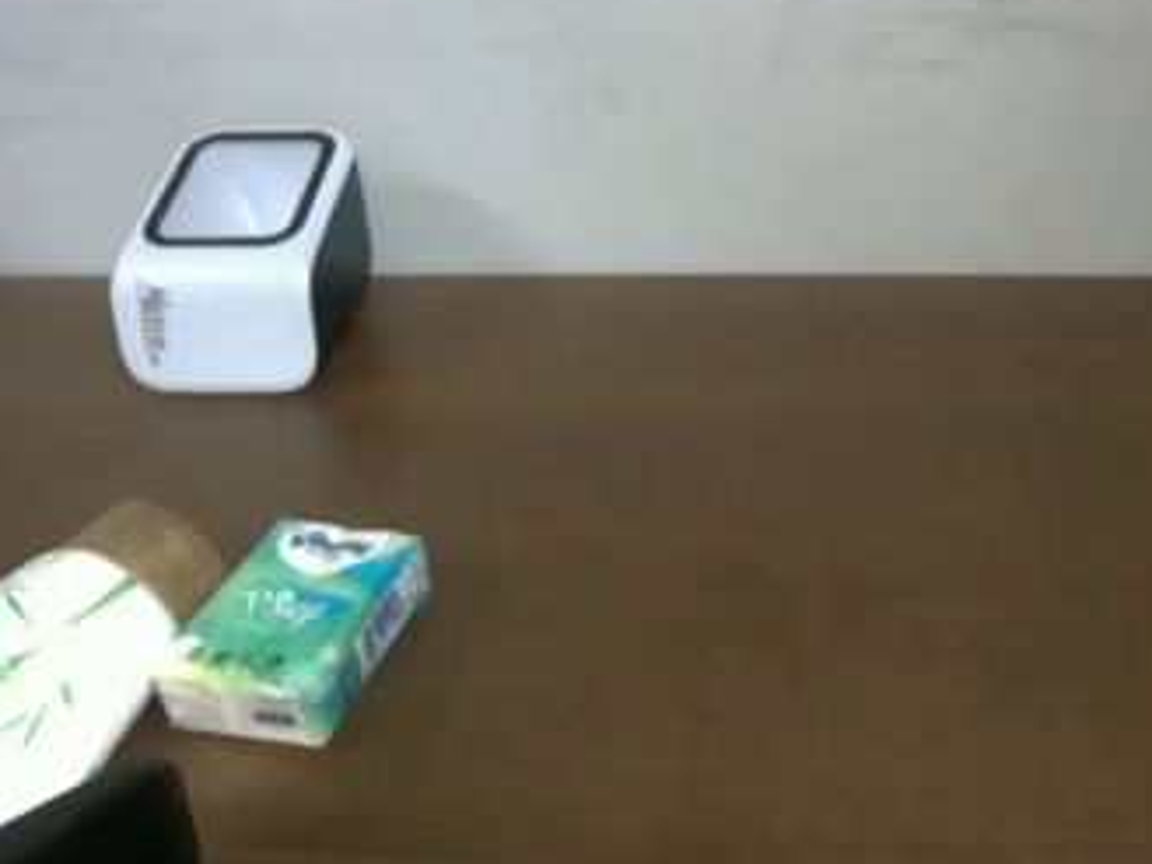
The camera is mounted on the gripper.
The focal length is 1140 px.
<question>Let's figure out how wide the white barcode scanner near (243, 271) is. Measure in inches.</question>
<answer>4 in</answer>
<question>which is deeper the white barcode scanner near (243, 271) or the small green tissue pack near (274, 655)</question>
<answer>the white barcode scanner</answer>
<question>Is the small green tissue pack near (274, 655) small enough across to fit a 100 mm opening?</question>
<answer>yes</answer>
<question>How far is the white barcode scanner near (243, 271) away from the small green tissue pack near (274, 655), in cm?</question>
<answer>23 cm</answer>
